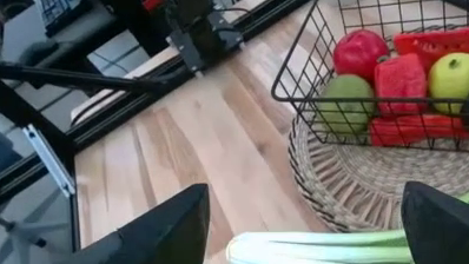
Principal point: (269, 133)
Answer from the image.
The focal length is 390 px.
Hey, could you tell me where the green apple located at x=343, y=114 sits relative to the gripper camera? Give me x, y, z in centimeters, with the axes defined as x right, y down, z forward.
(9.5, -2.4, 49.3)

How many centimeters is the red pepper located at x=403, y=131 from the camera along each axis? The axes are x right, y down, z forward; give signed x, y, z.
(16.4, -0.3, 47.0)

